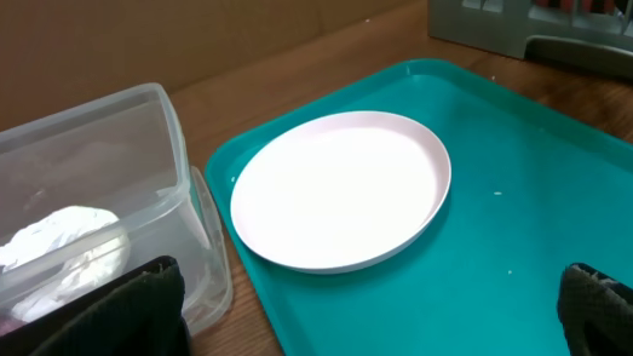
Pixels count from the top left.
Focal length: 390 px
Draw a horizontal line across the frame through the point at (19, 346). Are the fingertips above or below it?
Above
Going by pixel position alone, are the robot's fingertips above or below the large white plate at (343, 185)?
Below
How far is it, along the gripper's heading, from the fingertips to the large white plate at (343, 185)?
22.4 cm
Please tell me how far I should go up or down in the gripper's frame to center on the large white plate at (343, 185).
Down: 11.8 cm
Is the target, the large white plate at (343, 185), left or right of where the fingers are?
Left
